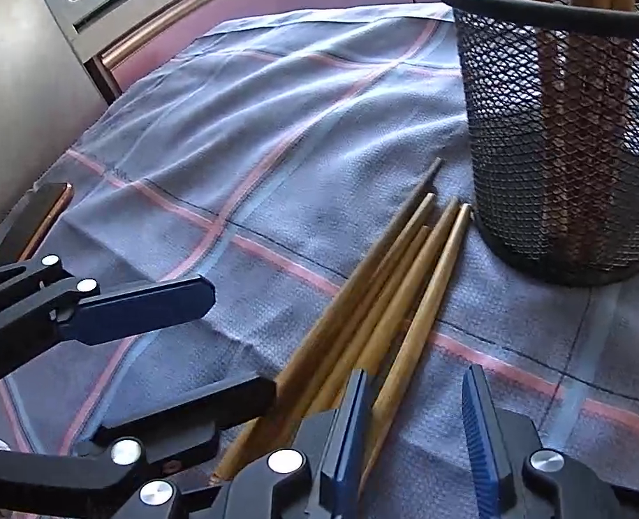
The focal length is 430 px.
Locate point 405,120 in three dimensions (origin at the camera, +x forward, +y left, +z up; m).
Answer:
(0.210, -0.042, 0.072)

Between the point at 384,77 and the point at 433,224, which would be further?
the point at 384,77

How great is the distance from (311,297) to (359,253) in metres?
0.026

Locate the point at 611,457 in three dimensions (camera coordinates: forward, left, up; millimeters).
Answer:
(89, -78, -56)

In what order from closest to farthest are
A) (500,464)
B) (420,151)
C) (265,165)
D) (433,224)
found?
(500,464) < (433,224) < (420,151) < (265,165)

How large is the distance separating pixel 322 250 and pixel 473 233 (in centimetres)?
6.1

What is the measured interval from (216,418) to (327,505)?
0.165 ft

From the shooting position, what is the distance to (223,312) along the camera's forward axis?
176mm

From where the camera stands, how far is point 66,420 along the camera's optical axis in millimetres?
176

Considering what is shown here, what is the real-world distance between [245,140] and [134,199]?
8.2 cm

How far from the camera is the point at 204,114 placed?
293 millimetres

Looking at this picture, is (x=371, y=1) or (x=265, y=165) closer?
(x=265, y=165)

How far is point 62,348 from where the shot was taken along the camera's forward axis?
0.679 ft

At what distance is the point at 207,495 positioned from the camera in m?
0.079

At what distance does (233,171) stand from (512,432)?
0.196m

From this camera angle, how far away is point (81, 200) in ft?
0.991

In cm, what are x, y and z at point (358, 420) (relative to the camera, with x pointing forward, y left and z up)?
(9.8, -0.8, -3.8)

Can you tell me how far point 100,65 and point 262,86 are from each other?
387 mm

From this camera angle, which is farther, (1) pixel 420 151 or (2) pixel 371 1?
(2) pixel 371 1

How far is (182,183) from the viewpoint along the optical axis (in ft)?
0.806

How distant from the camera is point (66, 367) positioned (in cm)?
19.7

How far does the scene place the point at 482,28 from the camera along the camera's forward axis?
85 mm

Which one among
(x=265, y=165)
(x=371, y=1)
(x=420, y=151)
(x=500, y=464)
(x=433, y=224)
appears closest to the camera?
(x=500, y=464)
